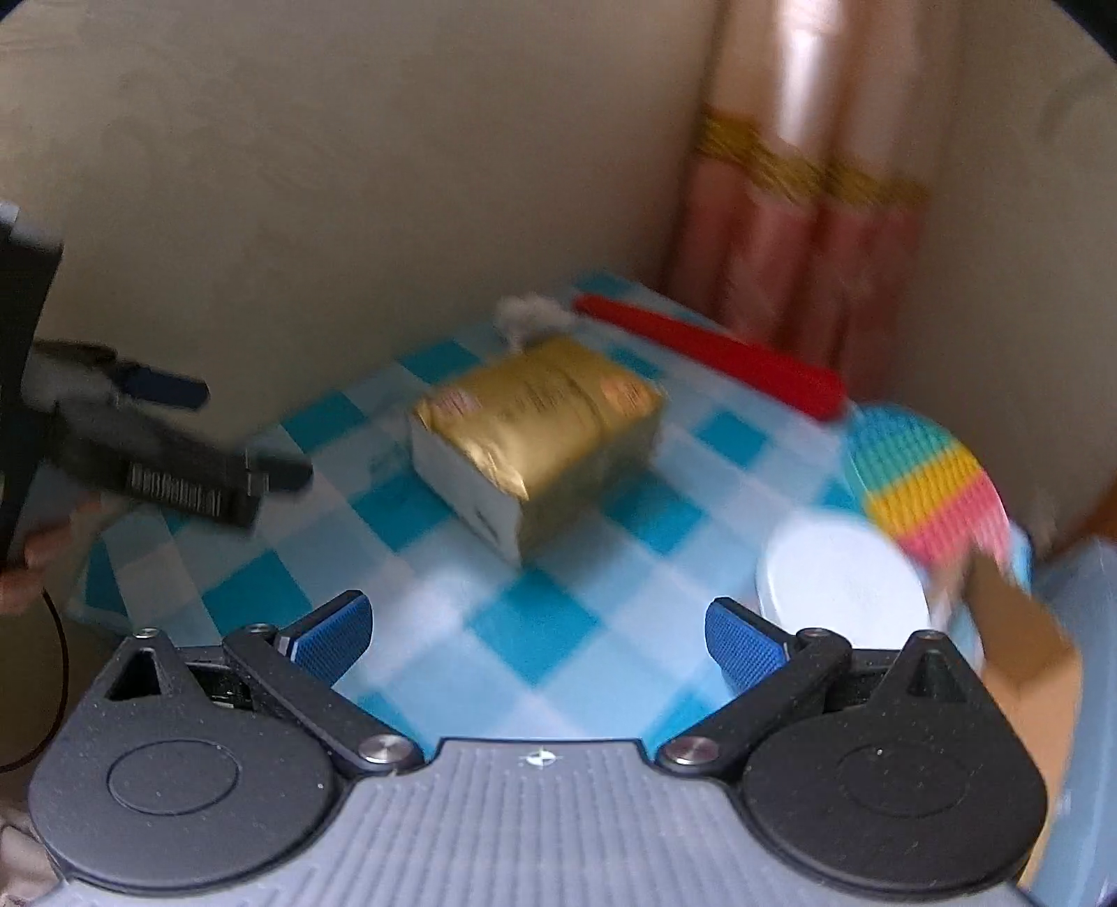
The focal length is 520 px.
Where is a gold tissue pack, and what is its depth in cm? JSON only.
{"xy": [521, 442], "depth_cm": 28.0}
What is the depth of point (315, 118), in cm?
24.4
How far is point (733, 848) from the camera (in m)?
0.039
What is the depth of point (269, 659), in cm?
7.5
